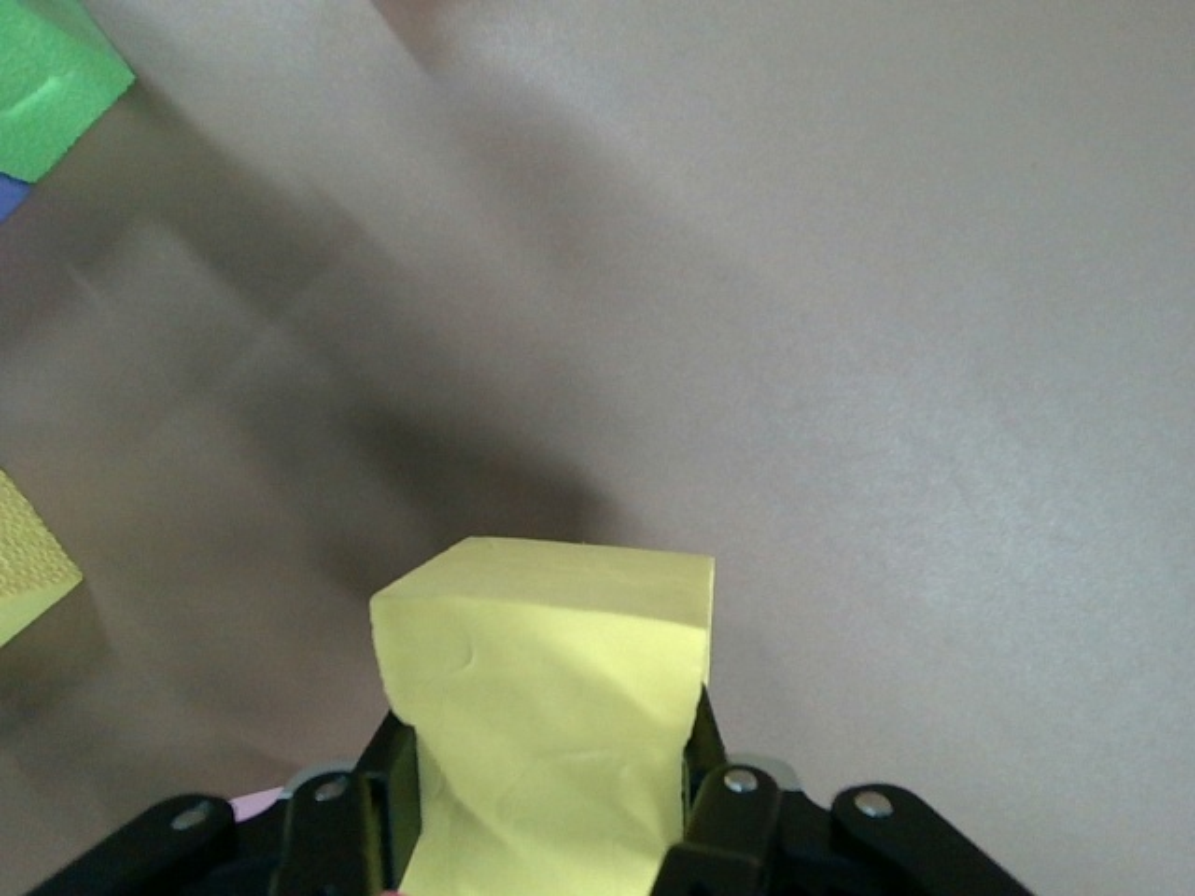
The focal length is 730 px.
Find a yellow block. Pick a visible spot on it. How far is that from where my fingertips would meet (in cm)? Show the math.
Where the fingertips would meet: pixel (553, 714), depth ≈ 16.4 cm
Yellow block: pixel (546, 667), depth ≈ 13.2 cm
Ahead = object depth - fingertip depth = 13.2 - 16.4 = -3.2 cm
Right of the fingertips ≈ 0.1 cm
Down from the fingertips ≈ -2.0 cm
Straight-line distance = √(ahead² + right² + down²) = √((-3.2)² + 0.1² + (-2.0)²) = 3.8 cm
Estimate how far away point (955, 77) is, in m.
0.237
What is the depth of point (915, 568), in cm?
24.2
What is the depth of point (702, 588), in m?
0.158
